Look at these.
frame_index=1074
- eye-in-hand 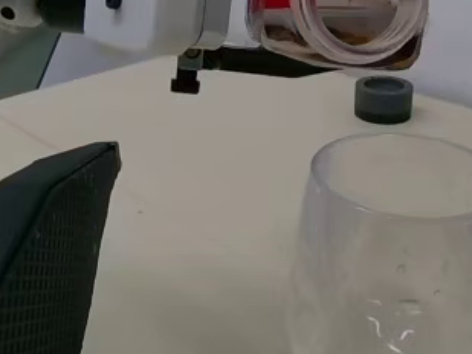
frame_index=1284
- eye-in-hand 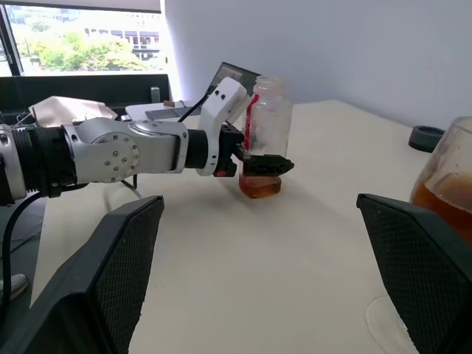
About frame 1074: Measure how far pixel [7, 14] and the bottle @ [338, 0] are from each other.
12.6cm
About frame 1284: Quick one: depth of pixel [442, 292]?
6.3cm
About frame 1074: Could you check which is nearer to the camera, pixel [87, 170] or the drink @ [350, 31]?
Pixel [87, 170]
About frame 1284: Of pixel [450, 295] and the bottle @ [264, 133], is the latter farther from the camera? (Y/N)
Y
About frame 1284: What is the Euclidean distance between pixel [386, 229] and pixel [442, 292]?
2.5cm
